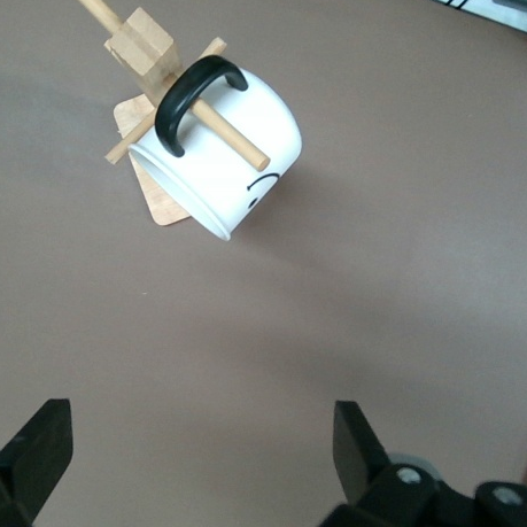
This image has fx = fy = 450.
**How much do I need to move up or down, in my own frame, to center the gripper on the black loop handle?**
up 6.2 inches

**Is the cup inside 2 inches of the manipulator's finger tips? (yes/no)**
no

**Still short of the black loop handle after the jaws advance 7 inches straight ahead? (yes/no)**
no

